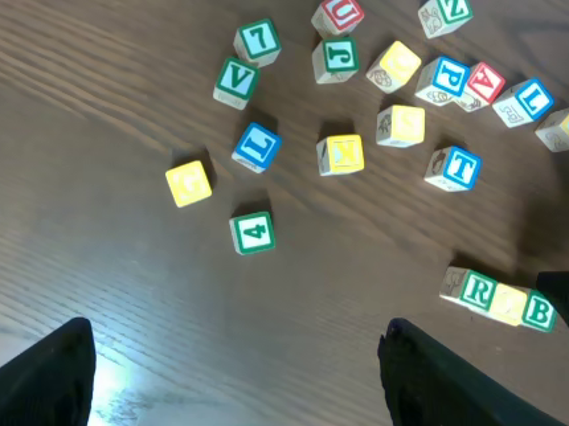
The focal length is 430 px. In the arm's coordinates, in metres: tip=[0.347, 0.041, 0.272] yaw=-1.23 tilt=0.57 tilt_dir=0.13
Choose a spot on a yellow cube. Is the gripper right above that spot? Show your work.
Yellow cube: at (188, 183)
Where the gripper would land: (188, 263)
Gap right in the picture ≈ -0.002 m
Gap up in the picture ≈ 0.066 m
Picture right, in the arm's axes = (cos(yaw), sin(yaw)) = (cos(-1.23), sin(-1.23)) = (0.334, -0.942)
Picture up, in the arm's axes = (-sin(yaw), cos(yaw)) = (0.942, 0.334)
Move = gap right × picture right + gap up × picture up = -0.002 × (0.334, -0.942) + 0.066 × (0.942, 0.334) = (0.062, 0.024) m
Goal = tip + move = (0.347, 0.041) + (0.062, 0.024) = (0.409, 0.065) m
Length of the move = √(0.062² + 0.024²) = 0.066 m
Lined up (within 0.02 m)? 0.066 ≥ 0.02, so no
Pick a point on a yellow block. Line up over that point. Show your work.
Yellow block: at (400, 60)
Where the gripper would land: (188, 263)
Gap right in the picture ≈ 0.179 m
Gap up in the picture ≈ 0.179 m
Picture right, in the arm's axes = (cos(yaw), sin(yaw)) = (cos(-1.23), sin(-1.23)) = (0.334, -0.942)
Picture up, in the arm's axes = (-sin(yaw), cos(yaw)) = (0.942, 0.334)
Move = gap right × picture right + gap up × picture up = 0.179 × (0.334, -0.942) + 0.179 × (0.942, 0.334) = (0.228, -0.109) m
Goal = tip + move = (0.347, 0.041) + (0.228, -0.109) = (0.575, -0.068) m
Length of the move = √(0.228² + (-0.109)²) = 0.253 m
Already lined up (within 0.02 m)? 0.253 ≥ 0.02, so no
